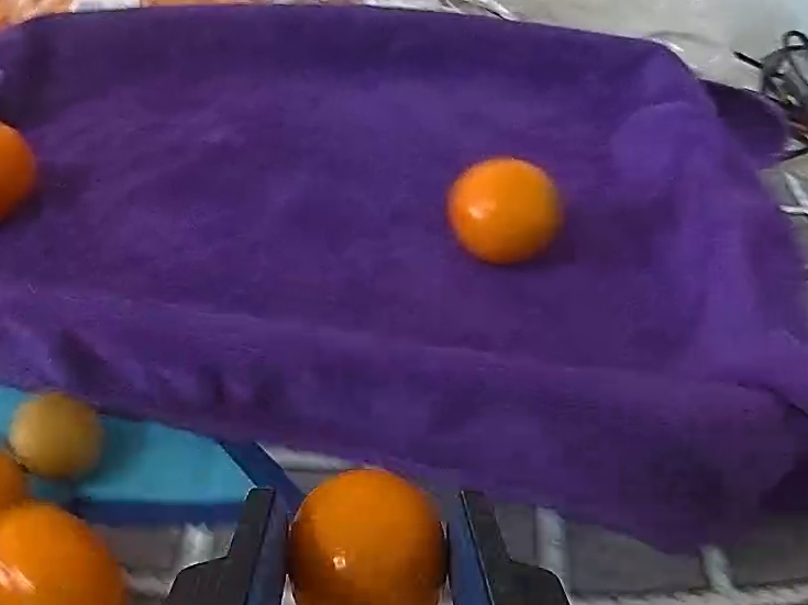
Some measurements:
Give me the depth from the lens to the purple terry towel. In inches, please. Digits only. 9
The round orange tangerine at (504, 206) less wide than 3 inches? Yes
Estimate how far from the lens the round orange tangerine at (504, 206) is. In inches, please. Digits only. 8
